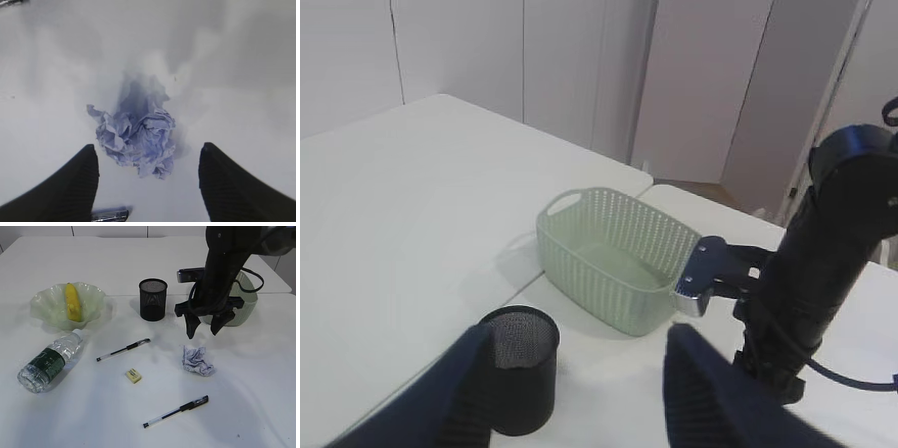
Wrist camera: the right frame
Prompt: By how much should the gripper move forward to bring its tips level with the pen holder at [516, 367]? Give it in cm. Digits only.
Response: 27.7

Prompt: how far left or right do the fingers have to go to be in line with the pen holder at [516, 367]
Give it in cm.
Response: 5.3 left

